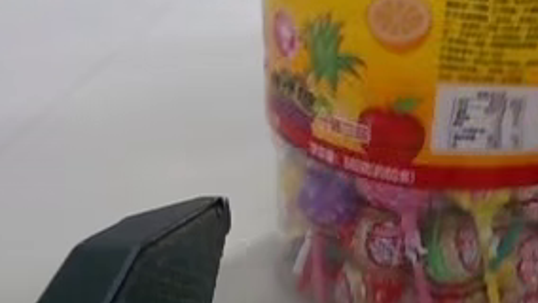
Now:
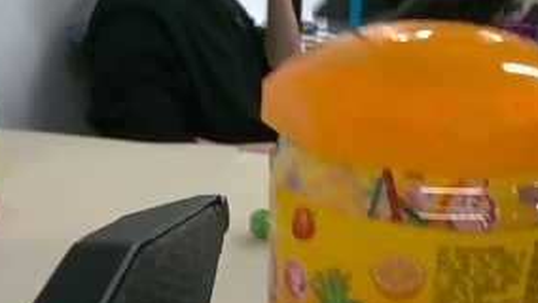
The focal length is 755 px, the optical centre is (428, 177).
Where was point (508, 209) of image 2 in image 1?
out of view
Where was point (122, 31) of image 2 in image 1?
out of view
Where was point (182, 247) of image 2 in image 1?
on the gripper
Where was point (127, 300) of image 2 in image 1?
on the gripper
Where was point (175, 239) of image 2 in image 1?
on the gripper
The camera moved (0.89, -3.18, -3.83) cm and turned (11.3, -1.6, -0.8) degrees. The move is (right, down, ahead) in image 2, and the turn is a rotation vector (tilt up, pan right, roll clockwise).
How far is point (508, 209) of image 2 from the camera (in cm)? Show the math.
In image 1: out of view, so can't triangulate
Estimated depth ≈ 23.5 cm
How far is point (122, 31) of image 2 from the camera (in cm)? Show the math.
In image 1: out of view, so can't triangulate
Estimated depth ≈ 99.7 cm
